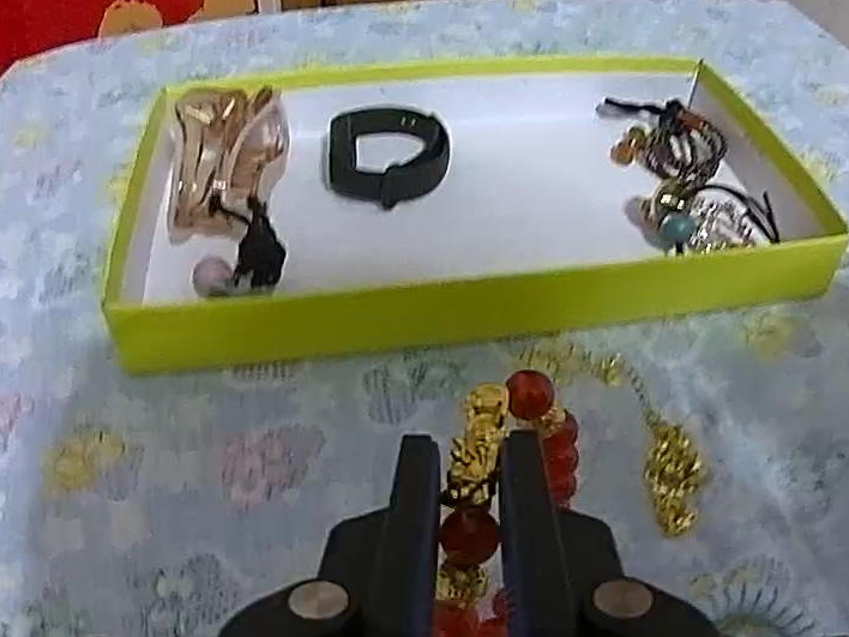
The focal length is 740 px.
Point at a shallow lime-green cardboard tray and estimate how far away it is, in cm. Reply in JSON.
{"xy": [246, 329], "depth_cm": 23.1}
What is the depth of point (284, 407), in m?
0.23
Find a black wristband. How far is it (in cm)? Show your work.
Position in the image: (413, 178)
Opposite edges: (329, 158), (449, 158)
Size in pixels = 449 - 329 = 120 px
Actual size ≈ 5.1 cm
Distance from the camera = focal length × actual size / size in pixels = 740 × 5.1 / 120 = 31.4 cm
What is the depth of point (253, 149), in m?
0.30
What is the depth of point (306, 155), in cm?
33.8
